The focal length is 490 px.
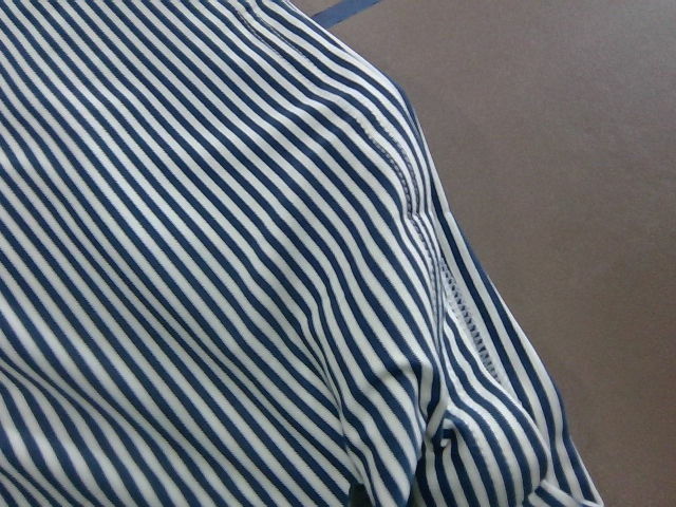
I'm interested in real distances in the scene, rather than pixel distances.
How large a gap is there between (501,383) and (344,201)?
0.272ft

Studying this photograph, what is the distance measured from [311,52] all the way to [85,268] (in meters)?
0.127

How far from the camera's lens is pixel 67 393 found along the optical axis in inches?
6.52

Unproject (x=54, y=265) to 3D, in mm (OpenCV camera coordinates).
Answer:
(-106, 5, 182)

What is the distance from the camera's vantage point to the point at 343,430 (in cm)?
15.8

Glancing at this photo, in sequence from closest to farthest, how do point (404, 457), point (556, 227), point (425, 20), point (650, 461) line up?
point (404, 457) → point (650, 461) → point (556, 227) → point (425, 20)

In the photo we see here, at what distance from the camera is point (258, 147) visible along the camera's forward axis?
19.5cm

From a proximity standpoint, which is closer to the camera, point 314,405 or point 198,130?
point 314,405

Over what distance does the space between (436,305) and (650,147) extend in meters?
0.120

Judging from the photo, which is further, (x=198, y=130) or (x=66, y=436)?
(x=198, y=130)

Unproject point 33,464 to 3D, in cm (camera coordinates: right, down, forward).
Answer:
(-9.9, 6.8, 15.6)

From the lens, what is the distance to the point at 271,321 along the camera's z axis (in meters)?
0.173

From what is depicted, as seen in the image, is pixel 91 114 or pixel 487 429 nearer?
pixel 487 429

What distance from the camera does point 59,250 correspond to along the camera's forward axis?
0.184 meters

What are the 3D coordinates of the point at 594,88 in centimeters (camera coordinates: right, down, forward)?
(11.1, -7.2, 21.3)

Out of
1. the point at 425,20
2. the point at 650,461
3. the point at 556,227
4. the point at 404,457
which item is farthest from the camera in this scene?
the point at 425,20

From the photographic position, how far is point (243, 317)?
172 millimetres

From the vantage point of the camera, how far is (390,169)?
0.586ft

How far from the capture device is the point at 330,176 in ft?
0.599

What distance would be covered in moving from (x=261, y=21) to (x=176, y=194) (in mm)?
89

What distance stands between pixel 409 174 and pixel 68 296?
0.434ft

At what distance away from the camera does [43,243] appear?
0.185 meters

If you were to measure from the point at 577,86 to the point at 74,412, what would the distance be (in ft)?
0.776
